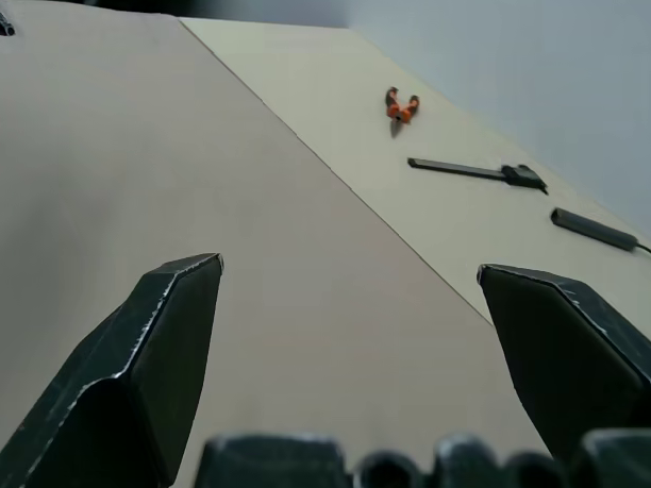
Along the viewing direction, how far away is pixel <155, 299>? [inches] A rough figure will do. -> 3
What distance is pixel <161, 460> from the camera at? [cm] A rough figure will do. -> 7
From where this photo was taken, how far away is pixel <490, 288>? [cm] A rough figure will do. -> 10
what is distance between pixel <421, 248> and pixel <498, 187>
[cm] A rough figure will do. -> 22
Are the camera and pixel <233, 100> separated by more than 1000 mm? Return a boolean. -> False
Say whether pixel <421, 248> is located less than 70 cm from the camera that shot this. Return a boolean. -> True
